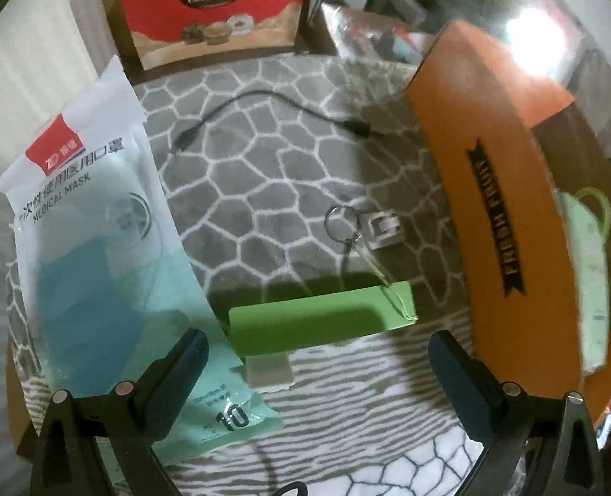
Q1. Between the green power bank located at (319, 319) and the orange box located at (493, 193), how far is it, in mm? Number only.
A1. 122

Q2. Range to the point at (216, 195), in mm? Number only.
A2. 154

Q3. depth from camera for the orange box located at (493, 193)
In mm, please. Number only.
A3. 125

Q4. Distance of the point at (211, 235) from the lens, in mm? Number only.
A4. 148

